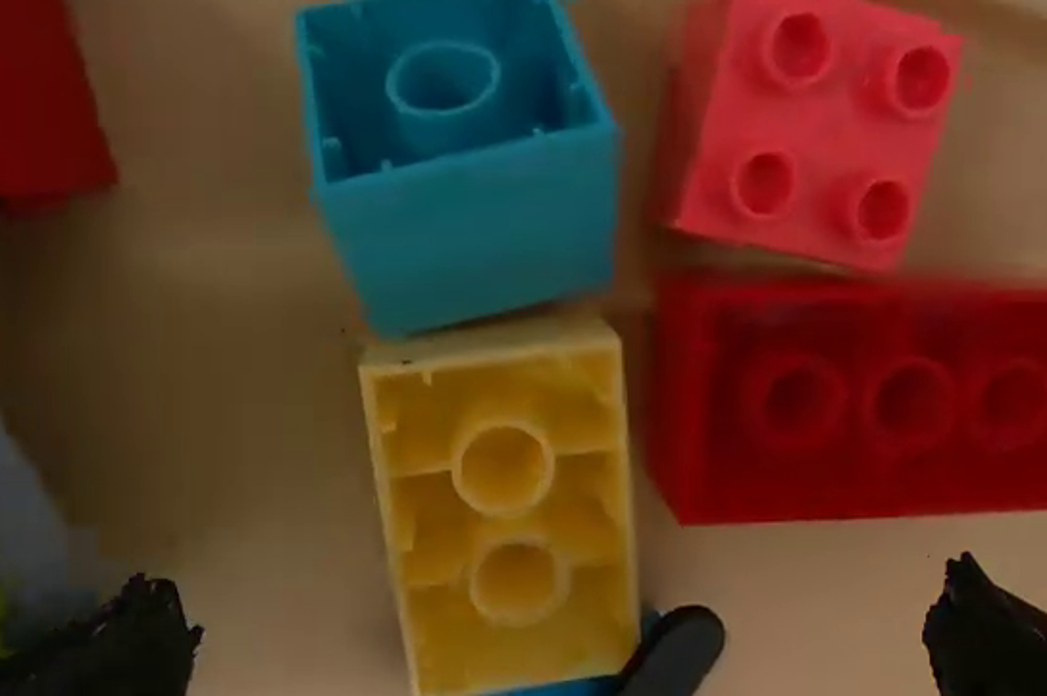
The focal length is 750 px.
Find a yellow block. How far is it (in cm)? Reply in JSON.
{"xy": [501, 504], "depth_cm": 10.1}
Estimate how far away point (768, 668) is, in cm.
13.8
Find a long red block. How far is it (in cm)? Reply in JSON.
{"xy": [897, 402], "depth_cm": 10.8}
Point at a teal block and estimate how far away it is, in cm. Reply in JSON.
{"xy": [460, 208], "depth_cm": 8.6}
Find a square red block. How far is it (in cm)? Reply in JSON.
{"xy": [813, 124], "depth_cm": 9.6}
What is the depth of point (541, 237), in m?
0.091
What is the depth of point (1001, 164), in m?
0.121
